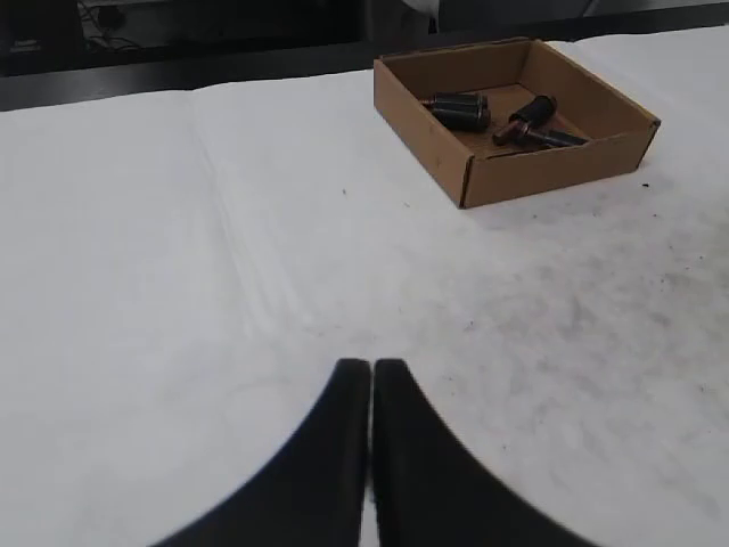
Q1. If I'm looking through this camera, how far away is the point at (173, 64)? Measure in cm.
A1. Maybe 51 cm.

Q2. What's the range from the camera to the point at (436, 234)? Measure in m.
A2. Depth: 0.34 m.

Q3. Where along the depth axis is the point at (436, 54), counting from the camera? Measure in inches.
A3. About 18 in from the camera.

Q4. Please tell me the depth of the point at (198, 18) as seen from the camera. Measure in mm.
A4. Estimated at 2280 mm.

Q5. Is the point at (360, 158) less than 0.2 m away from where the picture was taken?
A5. No.

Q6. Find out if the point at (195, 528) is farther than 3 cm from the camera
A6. Yes.

